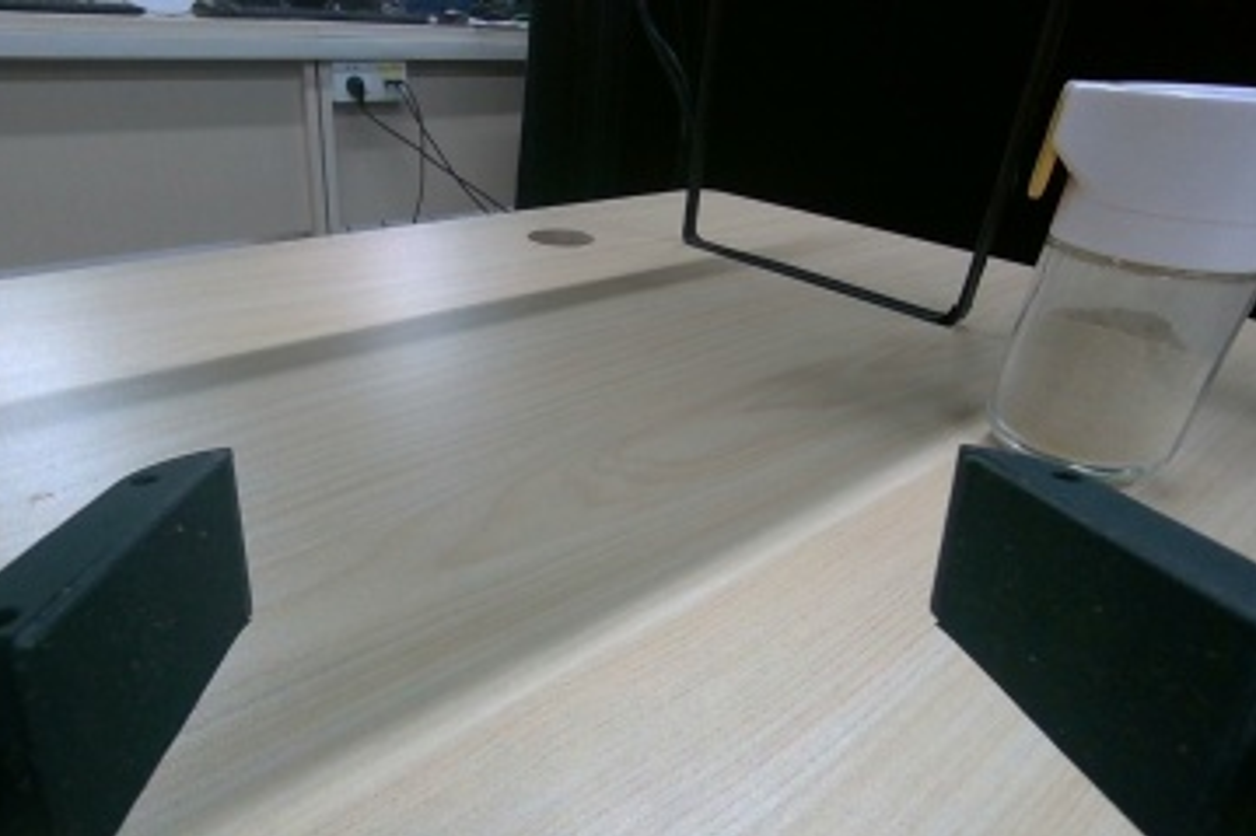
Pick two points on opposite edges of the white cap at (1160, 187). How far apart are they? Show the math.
Physical span ≈ 5.8 cm
Endpoints: (1158, 263), (1163, 84)
Span in the image = √((1163 - 1158)² + (263 - 84)²) = 179 px
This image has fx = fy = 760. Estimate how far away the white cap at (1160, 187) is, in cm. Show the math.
Depth = focal length · physical span / span in the image = 760 · 5.8 / 179 = 24.6 cm
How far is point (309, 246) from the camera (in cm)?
58.8
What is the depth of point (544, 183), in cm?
158.7
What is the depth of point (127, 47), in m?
1.348
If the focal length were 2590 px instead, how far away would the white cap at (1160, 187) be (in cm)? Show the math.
Depth = focal length · physical span / span in the image = 2590 · 5.8 / 179 = 83.9 cm
